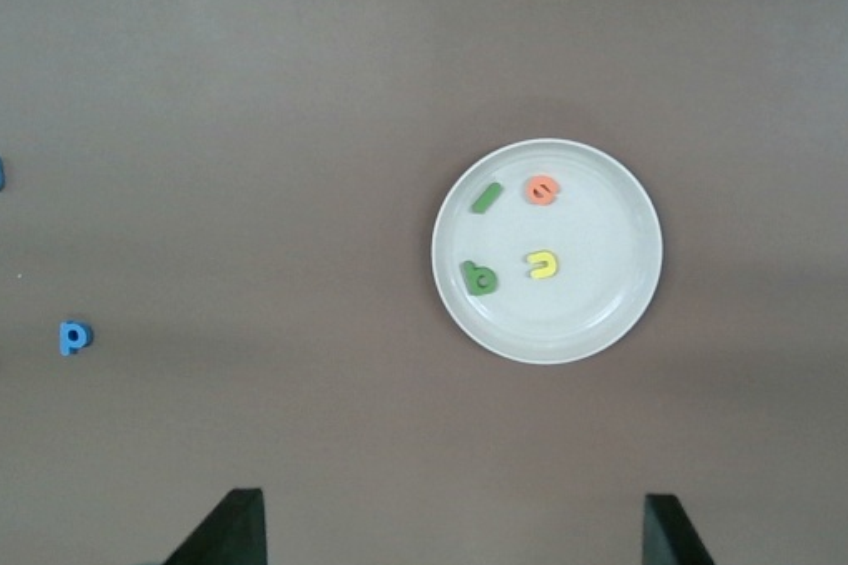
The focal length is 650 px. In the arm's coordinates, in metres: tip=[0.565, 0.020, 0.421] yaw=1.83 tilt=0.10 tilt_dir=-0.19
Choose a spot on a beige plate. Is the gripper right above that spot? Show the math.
Beige plate: at (607, 246)
Going straight down, the gripper lands at: (506, 244)
Error right in the picture ≈ 0.089 m
Error up in the picture ≈ -0.002 m
Picture right, in the arm's axes = (cos(yaw), sin(yaw)) = (cos(1.83), sin(1.83)) = (-0.256, 0.967)
Picture up, in the arm's axes = (-sin(yaw), cos(yaw)) = (-0.967, -0.256)
Move = error right × picture right + error up × picture up = 0.089 × (-0.256, 0.967) + (-0.002) × (-0.967, -0.256) = (-0.021, 0.087) m
Goal = tip + move = (0.565, 0.020) + (-0.021, 0.087) = (0.544, 0.107) m
Distance to move = √((-0.021)² + 0.087²) = 0.089 m
Lined up (within 0.02 m)? 0.089 ≥ 0.02, so no
